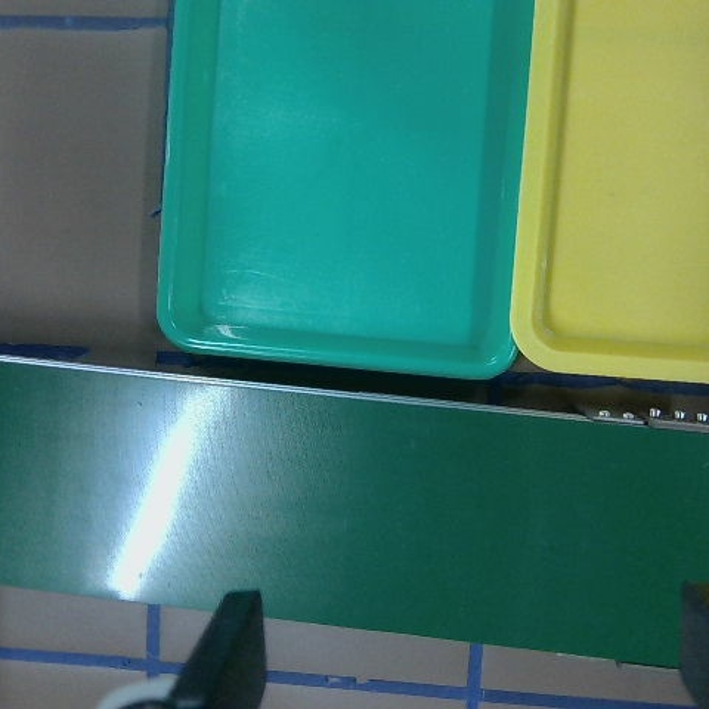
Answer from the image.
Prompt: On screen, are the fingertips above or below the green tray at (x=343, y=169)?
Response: below

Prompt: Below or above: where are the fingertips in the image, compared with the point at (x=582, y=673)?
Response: above

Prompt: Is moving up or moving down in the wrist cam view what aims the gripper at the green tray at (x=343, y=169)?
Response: up

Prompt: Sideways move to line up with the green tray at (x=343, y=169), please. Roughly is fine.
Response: left: 6 centimetres

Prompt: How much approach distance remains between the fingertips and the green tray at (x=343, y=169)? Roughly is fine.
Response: 34 centimetres

